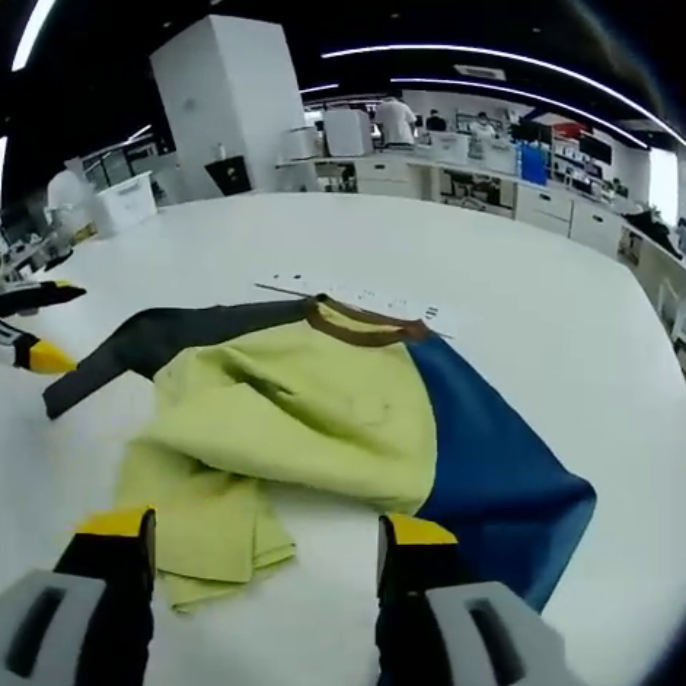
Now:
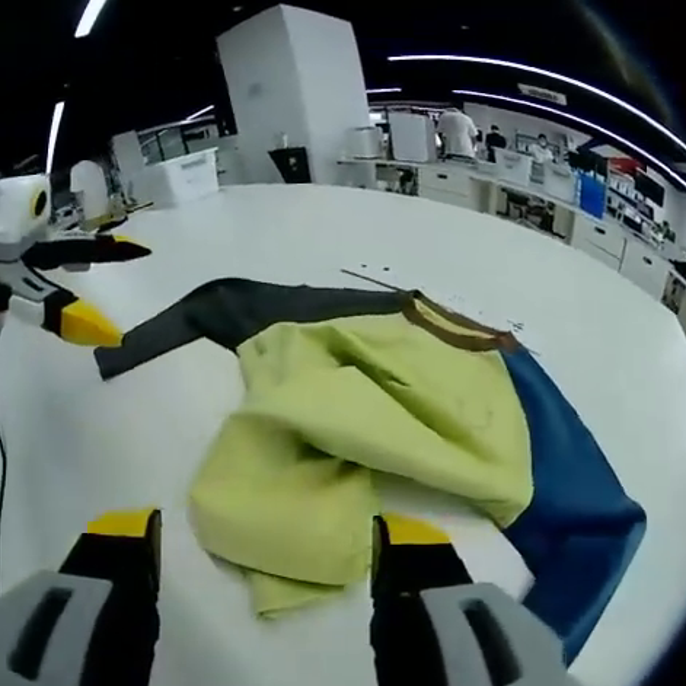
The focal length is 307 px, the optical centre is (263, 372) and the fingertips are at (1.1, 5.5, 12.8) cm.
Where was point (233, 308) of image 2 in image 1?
[152, 338]
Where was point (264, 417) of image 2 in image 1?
[156, 441]
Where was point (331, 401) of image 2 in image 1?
[218, 419]
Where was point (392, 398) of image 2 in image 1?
[279, 408]
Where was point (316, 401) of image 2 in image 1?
[205, 420]
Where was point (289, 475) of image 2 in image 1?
[184, 489]
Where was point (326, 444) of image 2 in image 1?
[212, 460]
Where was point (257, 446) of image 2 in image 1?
[155, 467]
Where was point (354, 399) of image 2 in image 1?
[241, 414]
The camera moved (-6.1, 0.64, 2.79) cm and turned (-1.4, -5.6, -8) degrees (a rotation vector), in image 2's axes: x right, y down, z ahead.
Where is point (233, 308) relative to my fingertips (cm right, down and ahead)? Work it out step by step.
In image 1: (152, 338)
Lens distortion: too large to triangulate
Depth ≈ 35.8 cm
Right of the camera ≈ -3.5 cm
Down from the camera ≈ -7.7 cm
From the fingertips = (right, down, depth) − fingertips = (-3.5, -7.7, 35.8) − (1.1, 5.5, 12.8) = (-4.6, -13.2, 23.0) cm
Between the fingers? no
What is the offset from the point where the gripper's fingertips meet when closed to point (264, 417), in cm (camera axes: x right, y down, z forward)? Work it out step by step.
In image 1: (156, 441)
Lens distortion: too large to triangulate
Depth ≈ 16.8 cm
Right of the camera = (x − centre x) × depth / focal length = (264 − 263) × 16.8 / 307 = 0.1 cm
Down from the camera = (y − centre y) × depth / focal length = (417 − 372) × 16.8 / 307 = 2.5 cm
From the fingertips = (right, down, depth) − fingertips = (0.1, 2.5, 16.8) − (1.1, 5.5, 12.8) = (-1.0, -3.0, 4.0) cm
Between the fingers? no
